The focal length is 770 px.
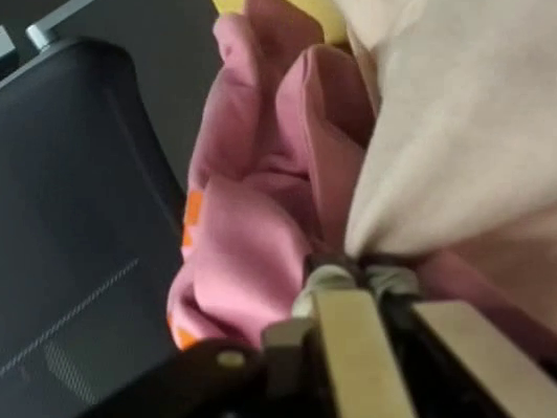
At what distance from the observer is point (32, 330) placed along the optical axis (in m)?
0.73

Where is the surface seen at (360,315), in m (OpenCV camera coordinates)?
(0.013, 0.017, 0.125)

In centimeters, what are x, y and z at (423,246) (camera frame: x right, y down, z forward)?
(3.0, 0.8, 16.5)

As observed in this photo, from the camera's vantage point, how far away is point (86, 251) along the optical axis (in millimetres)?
749

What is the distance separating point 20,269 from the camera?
704mm

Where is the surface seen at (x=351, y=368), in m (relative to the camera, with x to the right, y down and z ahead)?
(0.010, 0.022, 0.108)

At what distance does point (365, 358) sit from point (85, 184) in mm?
642

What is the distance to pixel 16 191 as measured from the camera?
2.186ft

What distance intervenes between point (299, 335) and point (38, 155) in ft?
1.92

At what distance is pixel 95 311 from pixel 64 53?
0.28m

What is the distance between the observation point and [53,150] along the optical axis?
0.67m

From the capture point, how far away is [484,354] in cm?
11.0

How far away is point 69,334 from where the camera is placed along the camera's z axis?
2.496 ft

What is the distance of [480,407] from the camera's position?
0.10 metres

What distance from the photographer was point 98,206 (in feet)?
2.43
